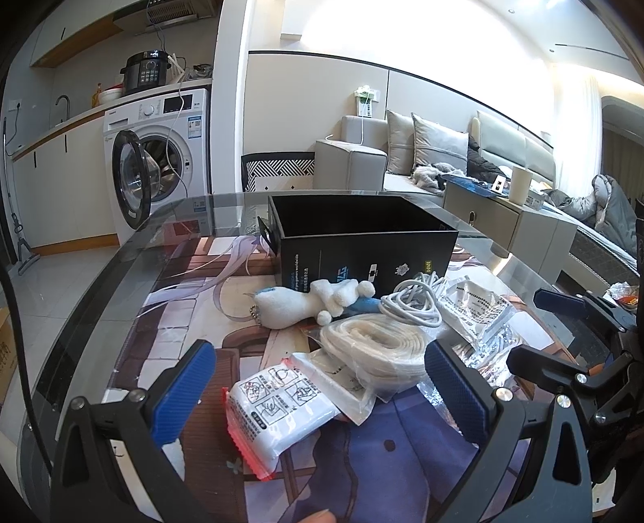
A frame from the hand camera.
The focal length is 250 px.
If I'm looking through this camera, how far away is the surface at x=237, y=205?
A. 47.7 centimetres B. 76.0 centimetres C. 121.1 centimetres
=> A
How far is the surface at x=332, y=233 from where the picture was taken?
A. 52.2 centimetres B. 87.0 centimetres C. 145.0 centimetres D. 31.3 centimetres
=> D
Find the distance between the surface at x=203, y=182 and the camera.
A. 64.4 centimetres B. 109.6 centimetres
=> B
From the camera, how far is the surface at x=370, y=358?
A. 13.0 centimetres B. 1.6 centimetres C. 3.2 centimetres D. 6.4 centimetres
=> A
